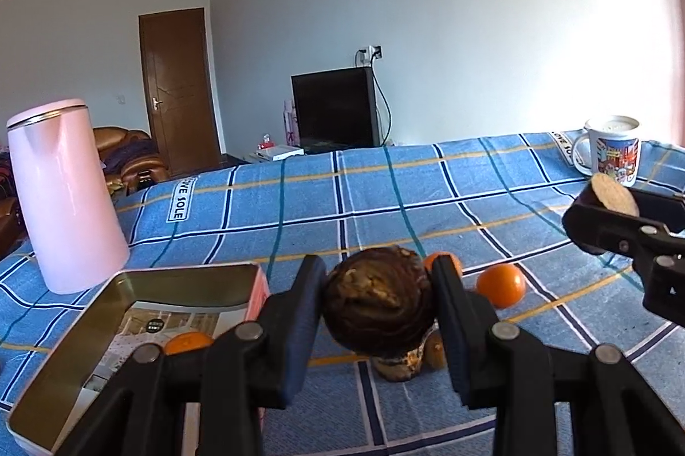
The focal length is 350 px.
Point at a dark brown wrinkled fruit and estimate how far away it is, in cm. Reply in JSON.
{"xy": [379, 308], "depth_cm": 9.8}
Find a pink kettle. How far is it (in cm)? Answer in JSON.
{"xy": [79, 238], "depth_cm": 28.7}
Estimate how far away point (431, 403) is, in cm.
17.2
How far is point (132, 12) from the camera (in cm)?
307.9
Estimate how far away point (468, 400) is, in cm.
6.6
